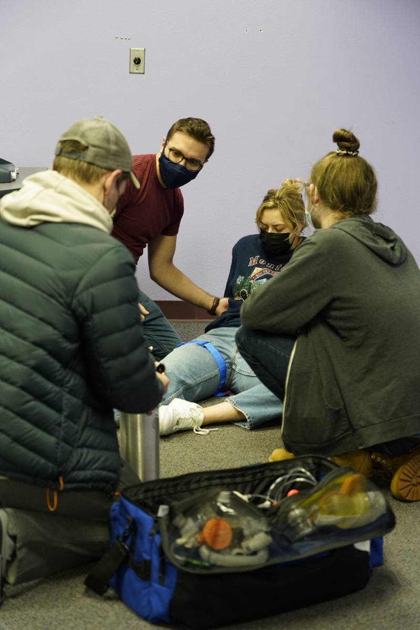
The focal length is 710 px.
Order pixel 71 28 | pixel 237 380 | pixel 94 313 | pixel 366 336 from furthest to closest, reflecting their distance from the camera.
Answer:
pixel 71 28, pixel 237 380, pixel 366 336, pixel 94 313

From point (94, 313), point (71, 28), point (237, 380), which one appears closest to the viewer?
point (94, 313)

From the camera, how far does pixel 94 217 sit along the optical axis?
4.43 ft

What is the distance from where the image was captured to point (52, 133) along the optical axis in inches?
125

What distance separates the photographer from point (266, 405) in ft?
7.52

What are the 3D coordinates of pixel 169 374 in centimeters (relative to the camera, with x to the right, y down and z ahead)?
(-13, 19, 231)

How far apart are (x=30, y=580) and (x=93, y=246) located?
0.71 m

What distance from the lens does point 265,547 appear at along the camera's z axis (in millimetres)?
1356

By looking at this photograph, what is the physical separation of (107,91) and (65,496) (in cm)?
217

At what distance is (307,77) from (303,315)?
183 cm

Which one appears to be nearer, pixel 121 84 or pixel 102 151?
pixel 102 151

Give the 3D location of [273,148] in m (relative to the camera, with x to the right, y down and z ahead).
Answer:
(0.29, -0.77, 3.28)

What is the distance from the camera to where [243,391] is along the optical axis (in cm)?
236

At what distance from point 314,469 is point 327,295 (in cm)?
42

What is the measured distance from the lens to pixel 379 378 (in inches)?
69.2

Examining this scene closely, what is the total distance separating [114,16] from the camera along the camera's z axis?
3.07 metres

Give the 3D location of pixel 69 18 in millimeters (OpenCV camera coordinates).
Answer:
(-606, -1281, 3066)

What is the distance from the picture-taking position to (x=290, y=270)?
1723mm

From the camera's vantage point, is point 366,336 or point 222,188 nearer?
point 366,336

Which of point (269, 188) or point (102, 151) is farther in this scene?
point (269, 188)

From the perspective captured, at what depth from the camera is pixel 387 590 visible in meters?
1.52

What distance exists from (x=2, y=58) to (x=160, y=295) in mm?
1260

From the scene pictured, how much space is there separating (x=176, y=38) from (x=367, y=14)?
2.82 ft
